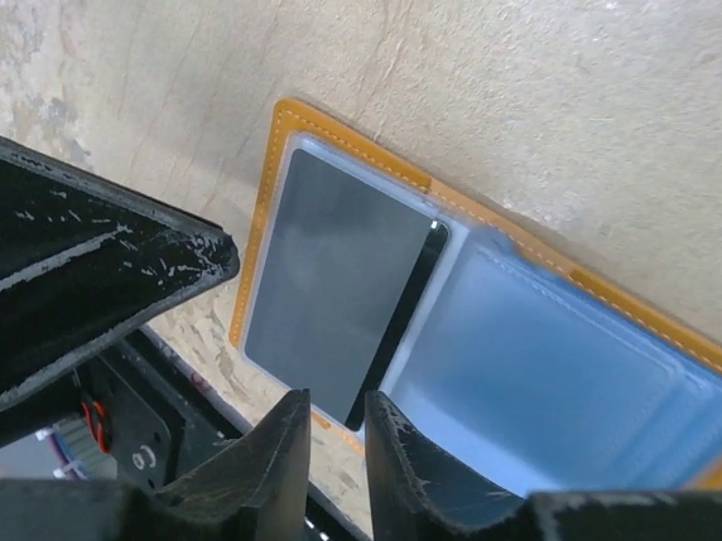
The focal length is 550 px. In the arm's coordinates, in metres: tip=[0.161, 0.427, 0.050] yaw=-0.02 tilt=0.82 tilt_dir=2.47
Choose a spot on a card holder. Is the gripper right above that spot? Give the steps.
Card holder: at (549, 377)
Going straight down, the gripper lands at: (394, 371)
Error right in the image ≈ 0.047 m
Error up in the image ≈ 0.014 m
Image right, in the arm's axes = (cos(yaw), sin(yaw)) = (cos(-0.02), sin(-0.02)) = (1.000, -0.020)
Image up, in the arm's axes = (-sin(yaw), cos(yaw)) = (0.020, 1.000)
Move = error right × image right + error up × image up = 0.047 × (1.000, -0.020) + 0.014 × (0.020, 1.000) = (0.047, 0.013) m
Goal = tip + move = (0.161, 0.427) + (0.047, 0.013) = (0.208, 0.440) m
Length of the move = √(0.047² + 0.013²) = 0.049 m
Lined up (within 0.02 m)? 0.049 ≥ 0.02, so no
